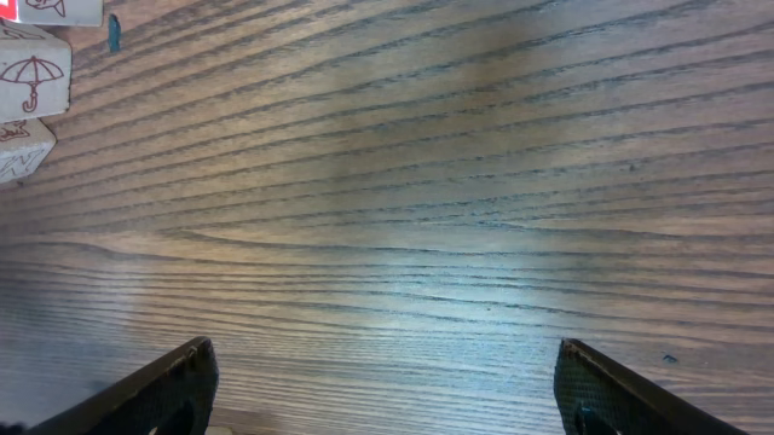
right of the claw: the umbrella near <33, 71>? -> no
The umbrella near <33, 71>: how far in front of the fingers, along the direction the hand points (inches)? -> 3.1 in
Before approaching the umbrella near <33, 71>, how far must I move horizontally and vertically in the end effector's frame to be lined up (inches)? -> 5.1 in left; 2.4 in up
